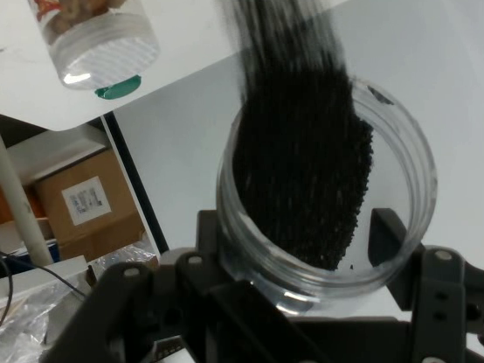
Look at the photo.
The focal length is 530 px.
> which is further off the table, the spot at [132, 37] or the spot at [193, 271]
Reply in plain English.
It's the spot at [193, 271].
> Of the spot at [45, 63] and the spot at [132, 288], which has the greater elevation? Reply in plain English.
The spot at [132, 288] is higher.
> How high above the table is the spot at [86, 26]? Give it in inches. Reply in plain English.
Its height is 4.1 inches.
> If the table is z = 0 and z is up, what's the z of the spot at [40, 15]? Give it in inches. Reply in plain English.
Its height is 3.2 inches.
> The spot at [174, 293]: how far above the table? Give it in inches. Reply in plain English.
It's 10.0 inches up.
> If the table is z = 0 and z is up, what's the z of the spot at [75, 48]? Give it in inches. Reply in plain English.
It's 4.4 inches up.
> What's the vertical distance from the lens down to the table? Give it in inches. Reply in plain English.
It's 9.7 inches up.
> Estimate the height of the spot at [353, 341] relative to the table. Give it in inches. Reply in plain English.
It's 10.8 inches up.
